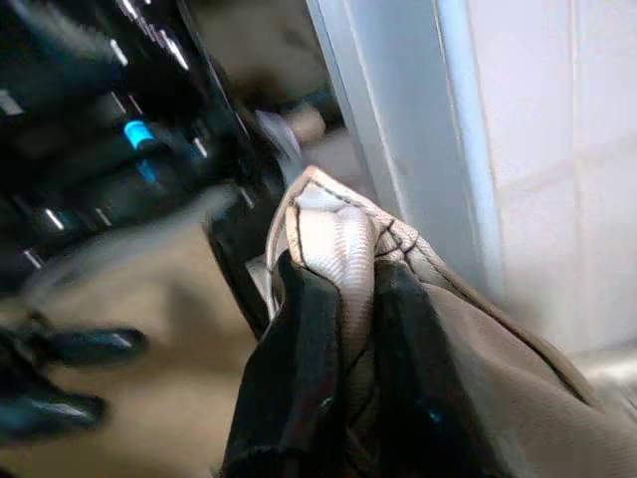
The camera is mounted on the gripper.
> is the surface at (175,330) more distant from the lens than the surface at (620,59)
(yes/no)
yes
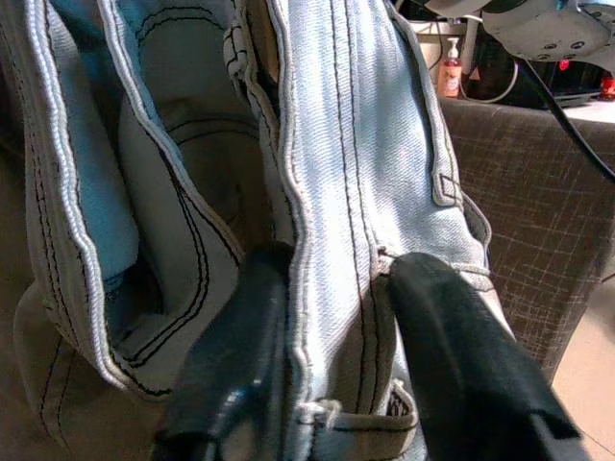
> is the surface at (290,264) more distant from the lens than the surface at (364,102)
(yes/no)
no
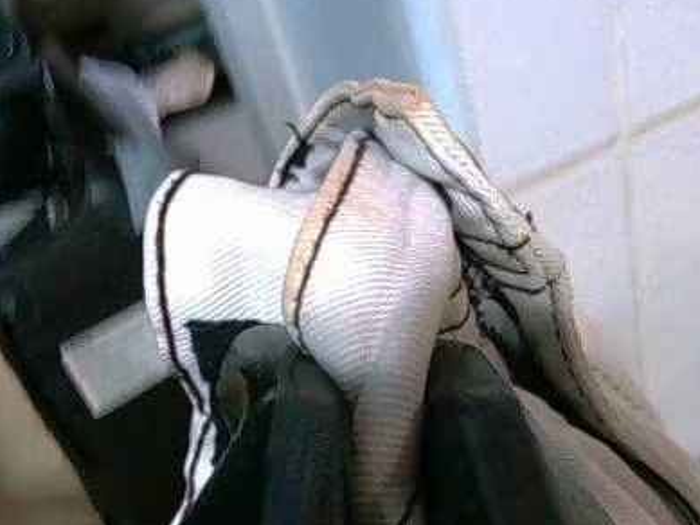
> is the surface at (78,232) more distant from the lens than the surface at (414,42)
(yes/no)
yes
